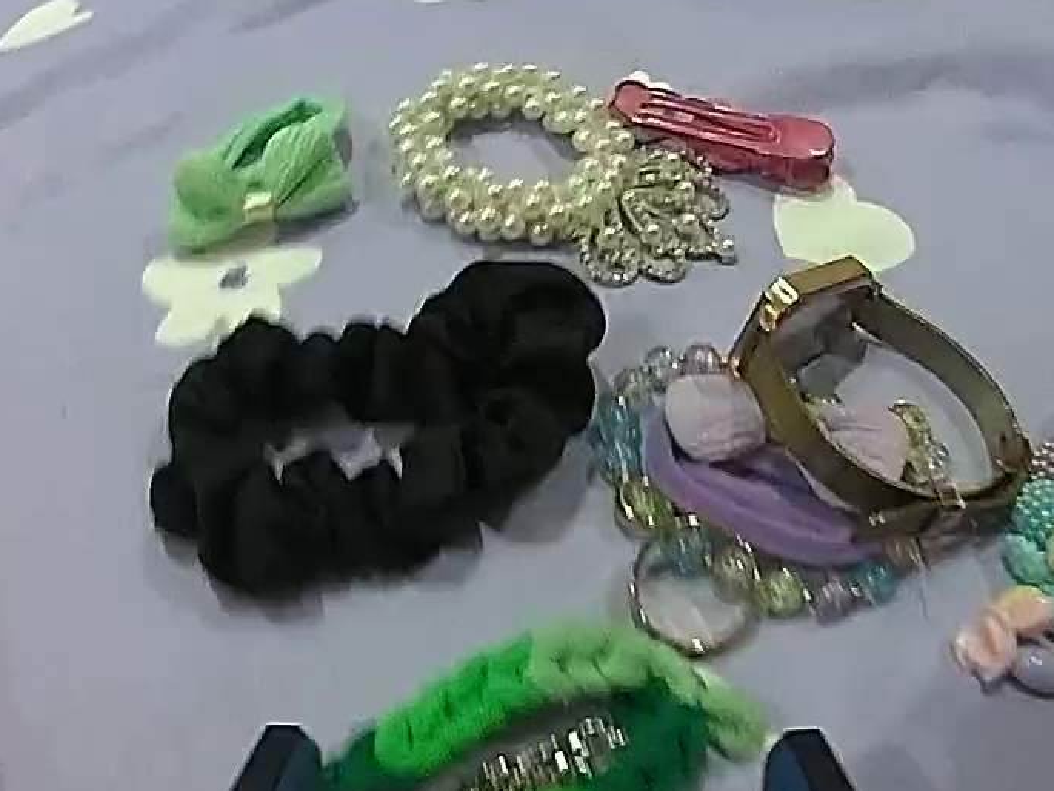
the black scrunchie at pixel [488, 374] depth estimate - 0.174 meters
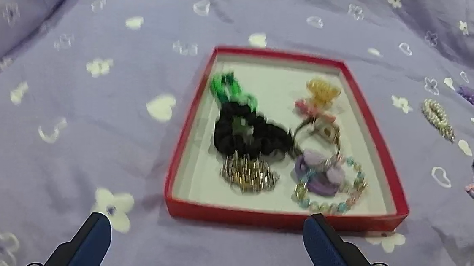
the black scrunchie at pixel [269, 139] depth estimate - 0.258 meters
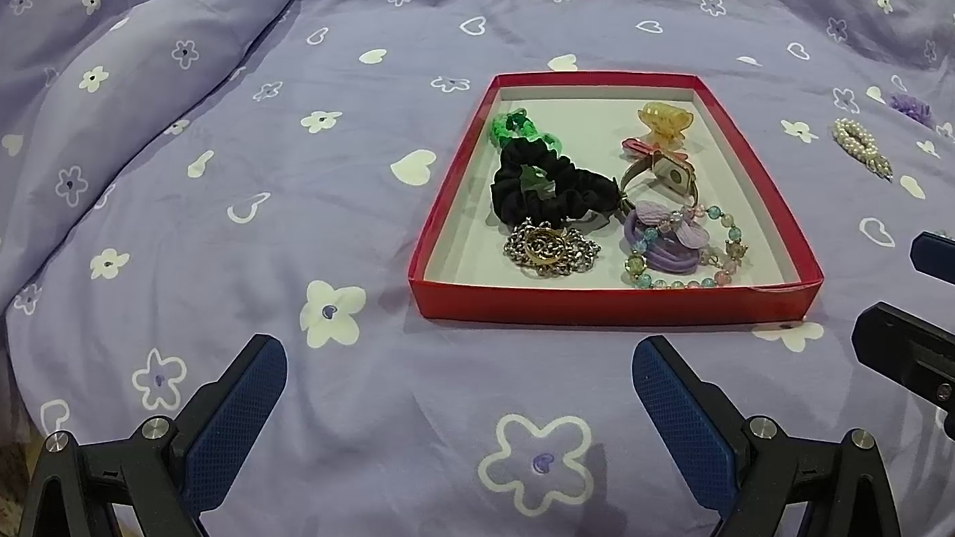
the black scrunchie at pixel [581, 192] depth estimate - 0.256 meters
